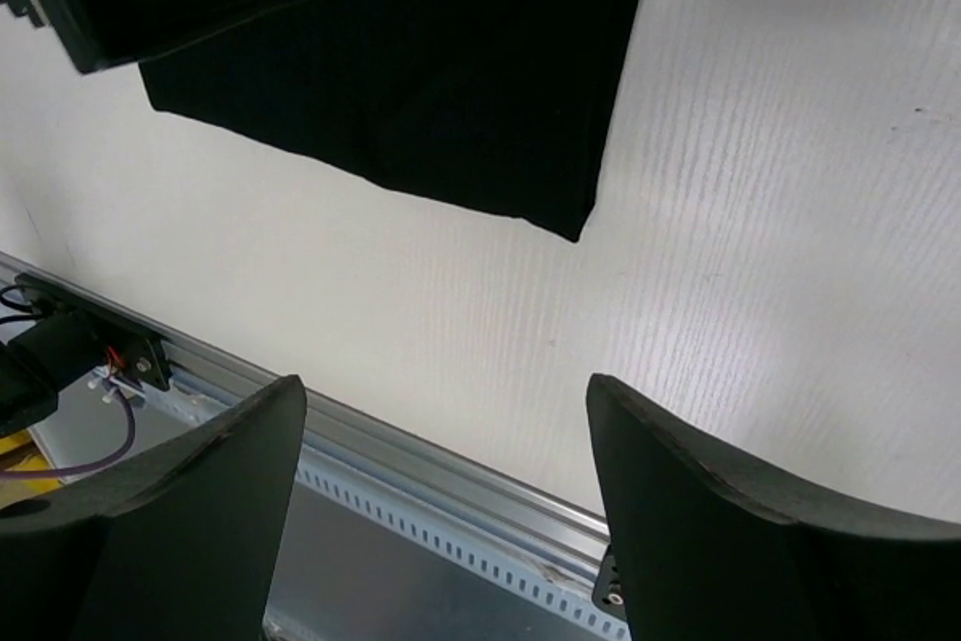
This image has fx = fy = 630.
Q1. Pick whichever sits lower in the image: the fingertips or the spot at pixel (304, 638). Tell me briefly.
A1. In the image, the spot at pixel (304, 638) appears lower than the fingertips.

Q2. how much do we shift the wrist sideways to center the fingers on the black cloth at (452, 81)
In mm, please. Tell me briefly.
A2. About 3 millimeters right, I think.

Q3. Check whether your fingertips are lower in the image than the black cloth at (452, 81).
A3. Yes.

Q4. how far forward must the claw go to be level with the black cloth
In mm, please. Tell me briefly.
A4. Estimated 154 millimeters.

